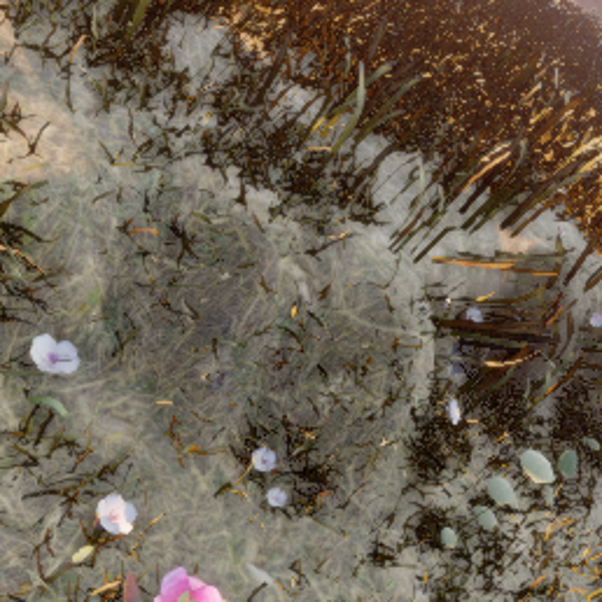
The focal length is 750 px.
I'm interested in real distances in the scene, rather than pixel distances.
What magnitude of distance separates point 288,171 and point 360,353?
1676 millimetres

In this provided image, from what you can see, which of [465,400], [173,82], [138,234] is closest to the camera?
[138,234]

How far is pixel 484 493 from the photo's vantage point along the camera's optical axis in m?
6.66

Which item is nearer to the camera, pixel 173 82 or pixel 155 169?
pixel 155 169

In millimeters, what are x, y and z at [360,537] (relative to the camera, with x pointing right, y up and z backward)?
(473, -1880, -5764)

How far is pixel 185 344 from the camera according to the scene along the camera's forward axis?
18.7ft

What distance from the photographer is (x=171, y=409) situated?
5.51m

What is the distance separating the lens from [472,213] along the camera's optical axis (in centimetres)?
884

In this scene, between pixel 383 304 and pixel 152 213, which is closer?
pixel 152 213

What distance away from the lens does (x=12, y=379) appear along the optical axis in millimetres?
4874

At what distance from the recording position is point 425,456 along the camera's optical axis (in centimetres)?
600

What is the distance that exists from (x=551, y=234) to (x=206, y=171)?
587 centimetres

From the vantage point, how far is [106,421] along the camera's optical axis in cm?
523

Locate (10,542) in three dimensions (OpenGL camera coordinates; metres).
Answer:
(-1.66, -1.39, -4.21)

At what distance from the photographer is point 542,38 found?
770 inches

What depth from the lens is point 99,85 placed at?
5.55 metres

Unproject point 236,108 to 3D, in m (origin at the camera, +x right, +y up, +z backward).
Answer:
(-0.54, 1.60, -6.44)

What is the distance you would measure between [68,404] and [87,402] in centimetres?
15

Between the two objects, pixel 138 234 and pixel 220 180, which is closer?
pixel 138 234

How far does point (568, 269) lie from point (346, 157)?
3797 mm

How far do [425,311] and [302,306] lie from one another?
1.26 m

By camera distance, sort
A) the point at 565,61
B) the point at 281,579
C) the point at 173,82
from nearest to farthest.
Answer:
1. the point at 281,579
2. the point at 173,82
3. the point at 565,61

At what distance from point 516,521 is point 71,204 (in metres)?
5.07
